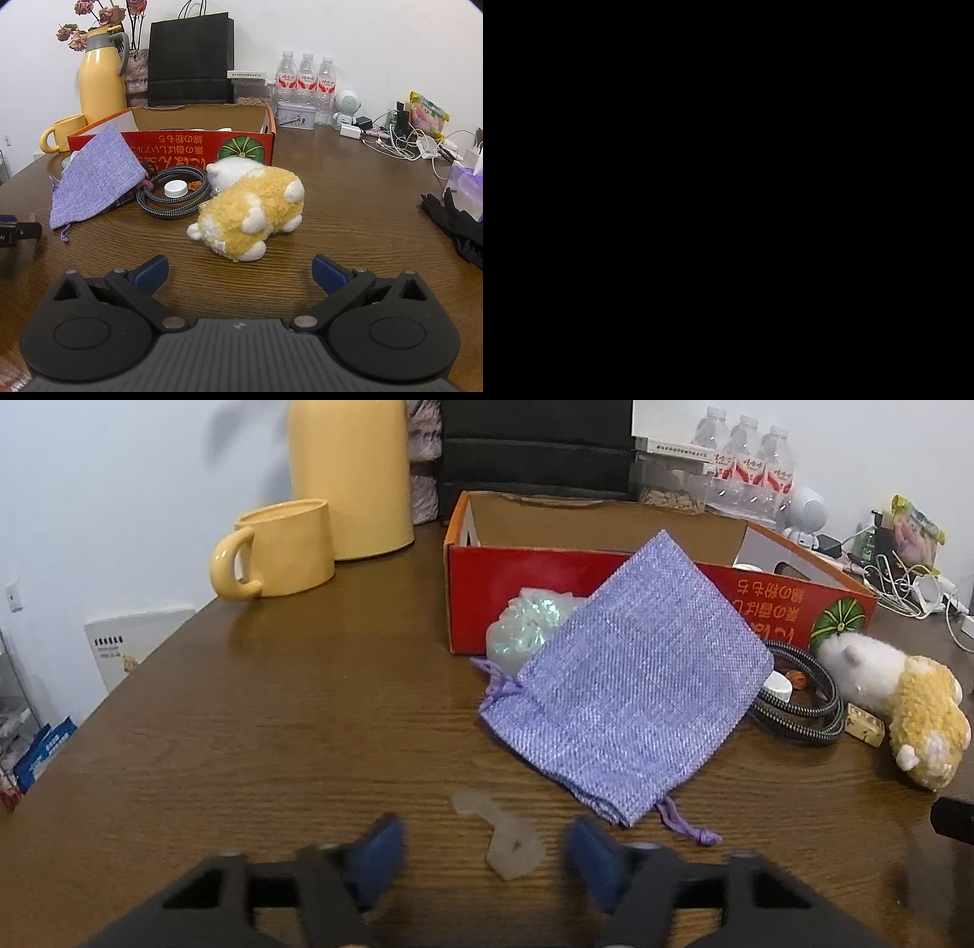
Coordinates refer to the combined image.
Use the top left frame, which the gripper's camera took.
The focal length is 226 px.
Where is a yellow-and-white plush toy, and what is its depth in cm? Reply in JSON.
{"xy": [250, 211], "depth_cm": 16.2}
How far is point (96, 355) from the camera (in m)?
0.035
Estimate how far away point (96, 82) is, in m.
0.434
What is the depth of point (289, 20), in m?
0.520
